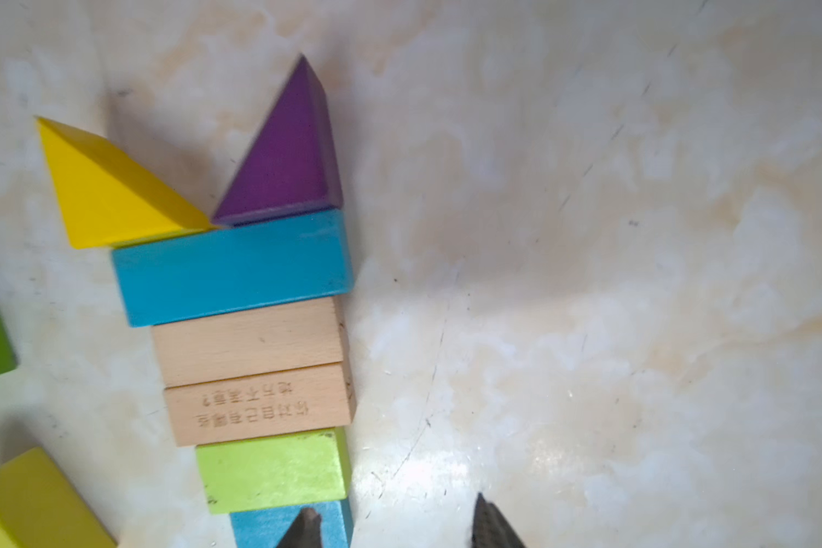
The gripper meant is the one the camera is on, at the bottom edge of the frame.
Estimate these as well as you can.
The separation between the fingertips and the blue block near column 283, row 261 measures 0.09 metres.
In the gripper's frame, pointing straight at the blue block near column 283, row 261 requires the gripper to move up.
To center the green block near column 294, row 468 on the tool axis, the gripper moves 0.04 metres left and 0.03 metres down.
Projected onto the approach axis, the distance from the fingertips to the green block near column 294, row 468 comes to 0.05 metres.
